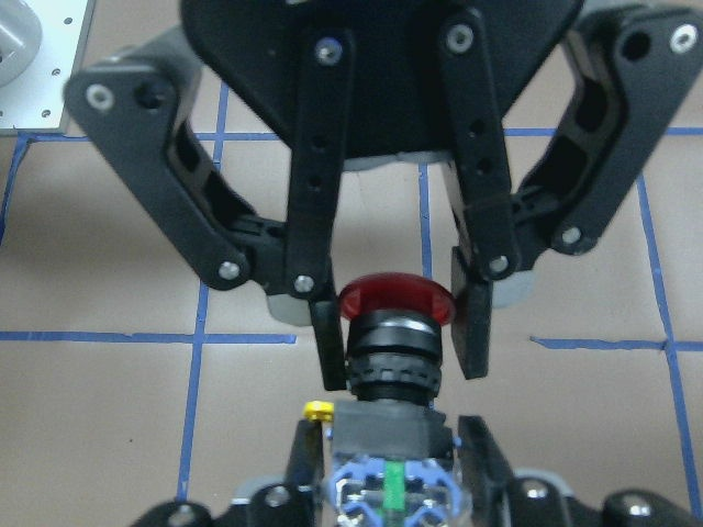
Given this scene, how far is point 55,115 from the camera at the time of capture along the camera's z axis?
2.009ft

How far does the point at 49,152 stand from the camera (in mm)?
606

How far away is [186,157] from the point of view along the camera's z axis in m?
0.140

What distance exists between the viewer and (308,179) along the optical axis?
12.9 cm

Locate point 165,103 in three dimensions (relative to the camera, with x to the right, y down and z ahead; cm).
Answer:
(-4.6, -3.7, 12.0)

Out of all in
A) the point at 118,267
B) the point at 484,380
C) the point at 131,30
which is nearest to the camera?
the point at 484,380

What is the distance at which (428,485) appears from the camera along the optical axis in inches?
5.18

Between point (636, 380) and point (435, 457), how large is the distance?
1.439 ft

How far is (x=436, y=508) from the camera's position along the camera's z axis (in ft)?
0.421

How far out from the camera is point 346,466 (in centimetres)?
13.3

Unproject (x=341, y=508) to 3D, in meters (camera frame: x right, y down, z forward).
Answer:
(-0.004, 0.052, 0.107)

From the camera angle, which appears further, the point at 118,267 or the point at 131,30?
the point at 131,30

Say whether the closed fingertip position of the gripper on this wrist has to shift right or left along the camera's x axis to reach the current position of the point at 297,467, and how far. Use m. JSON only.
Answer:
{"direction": "left", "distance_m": 0.026}

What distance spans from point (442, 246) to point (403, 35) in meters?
0.439

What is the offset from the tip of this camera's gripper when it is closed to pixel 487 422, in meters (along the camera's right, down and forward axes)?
(0.113, 0.096, 0.327)

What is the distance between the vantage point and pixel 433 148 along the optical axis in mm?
132

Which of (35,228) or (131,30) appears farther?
(131,30)

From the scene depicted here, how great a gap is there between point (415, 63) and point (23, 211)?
0.611 metres

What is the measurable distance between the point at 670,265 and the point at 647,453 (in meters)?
0.193

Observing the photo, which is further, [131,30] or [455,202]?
[131,30]

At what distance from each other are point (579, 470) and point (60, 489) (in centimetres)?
49.2

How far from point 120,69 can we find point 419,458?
4.74 inches

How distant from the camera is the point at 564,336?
1.672ft

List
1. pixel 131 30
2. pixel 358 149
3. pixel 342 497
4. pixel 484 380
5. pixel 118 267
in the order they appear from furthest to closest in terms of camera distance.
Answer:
1. pixel 131 30
2. pixel 118 267
3. pixel 484 380
4. pixel 358 149
5. pixel 342 497

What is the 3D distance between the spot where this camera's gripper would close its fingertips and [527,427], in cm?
37.2

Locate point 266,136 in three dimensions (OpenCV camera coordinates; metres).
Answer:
(-0.108, -0.146, 0.600)

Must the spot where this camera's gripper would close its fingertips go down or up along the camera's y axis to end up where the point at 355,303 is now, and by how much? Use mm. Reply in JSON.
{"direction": "up", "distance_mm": 46}
